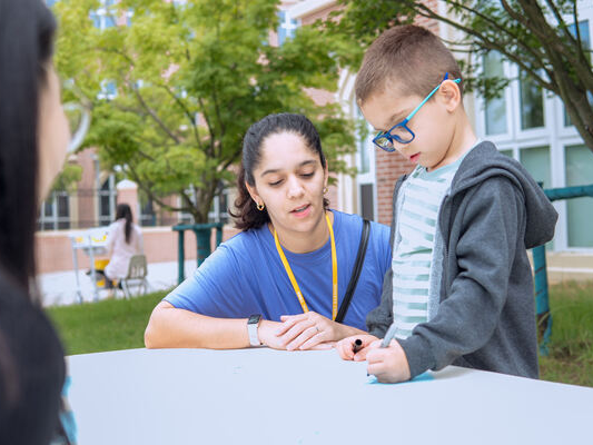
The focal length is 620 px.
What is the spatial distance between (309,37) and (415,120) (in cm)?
605

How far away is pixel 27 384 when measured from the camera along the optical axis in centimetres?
43

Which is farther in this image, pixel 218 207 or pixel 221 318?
pixel 218 207

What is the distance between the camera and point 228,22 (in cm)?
728

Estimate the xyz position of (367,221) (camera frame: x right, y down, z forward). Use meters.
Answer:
(0.27, 0.00, 2.38)

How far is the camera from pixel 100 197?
975 inches

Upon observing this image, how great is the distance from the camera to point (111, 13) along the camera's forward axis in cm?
923

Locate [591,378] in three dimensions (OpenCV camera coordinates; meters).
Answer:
(1.66, 0.88, 3.55)

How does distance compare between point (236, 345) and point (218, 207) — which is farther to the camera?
point (218, 207)

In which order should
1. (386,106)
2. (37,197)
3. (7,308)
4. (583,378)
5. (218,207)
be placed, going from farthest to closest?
(218,207), (583,378), (386,106), (37,197), (7,308)

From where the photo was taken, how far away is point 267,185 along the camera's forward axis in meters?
2.14

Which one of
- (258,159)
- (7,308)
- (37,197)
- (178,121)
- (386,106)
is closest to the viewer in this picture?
(7,308)

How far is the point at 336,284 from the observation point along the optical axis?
2219mm

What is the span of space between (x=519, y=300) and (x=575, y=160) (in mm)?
7671

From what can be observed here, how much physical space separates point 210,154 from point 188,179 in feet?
2.11

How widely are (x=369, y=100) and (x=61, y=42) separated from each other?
7508 mm

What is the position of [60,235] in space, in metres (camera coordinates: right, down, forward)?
(-7.71, 0.42, 20.24)

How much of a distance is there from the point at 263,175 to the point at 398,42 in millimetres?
751

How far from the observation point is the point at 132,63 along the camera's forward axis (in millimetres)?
8286

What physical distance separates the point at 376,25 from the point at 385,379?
373 cm

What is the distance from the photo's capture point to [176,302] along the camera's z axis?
2.12 meters

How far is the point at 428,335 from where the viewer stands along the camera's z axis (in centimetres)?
118

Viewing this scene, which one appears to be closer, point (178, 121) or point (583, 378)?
point (583, 378)
